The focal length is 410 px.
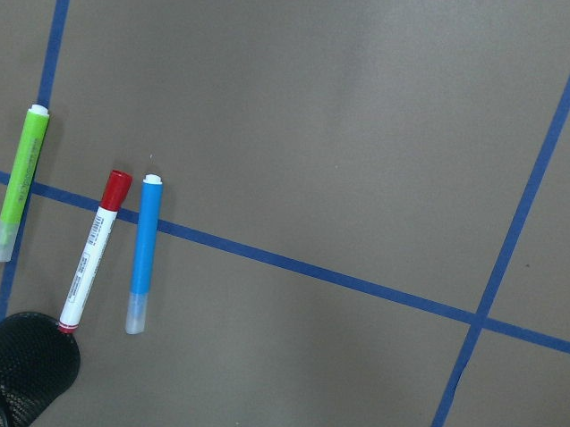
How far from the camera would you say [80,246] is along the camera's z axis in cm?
35.0

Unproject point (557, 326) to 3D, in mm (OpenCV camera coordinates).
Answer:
(228, 95, 346)

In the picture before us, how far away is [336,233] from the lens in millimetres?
340

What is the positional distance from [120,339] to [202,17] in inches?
10.90

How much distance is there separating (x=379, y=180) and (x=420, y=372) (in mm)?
170

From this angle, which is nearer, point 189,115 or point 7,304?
point 189,115

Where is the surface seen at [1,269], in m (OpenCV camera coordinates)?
(-0.245, 0.048, 0.355)

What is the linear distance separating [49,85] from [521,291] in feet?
1.381

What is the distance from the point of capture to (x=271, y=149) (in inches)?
13.07

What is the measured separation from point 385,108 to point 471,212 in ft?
0.358

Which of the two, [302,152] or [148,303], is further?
[148,303]

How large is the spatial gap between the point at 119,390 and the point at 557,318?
38.2 cm

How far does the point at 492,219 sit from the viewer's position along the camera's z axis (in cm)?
33.4

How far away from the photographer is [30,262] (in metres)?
0.353

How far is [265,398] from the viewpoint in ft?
1.190

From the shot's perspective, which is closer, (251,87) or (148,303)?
(251,87)

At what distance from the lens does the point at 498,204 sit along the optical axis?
0.332 metres

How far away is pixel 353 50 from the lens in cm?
31.9

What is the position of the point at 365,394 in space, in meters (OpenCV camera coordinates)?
(0.070, 0.158, 0.360)

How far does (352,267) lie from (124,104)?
0.748 ft

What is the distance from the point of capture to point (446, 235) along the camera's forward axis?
337 millimetres
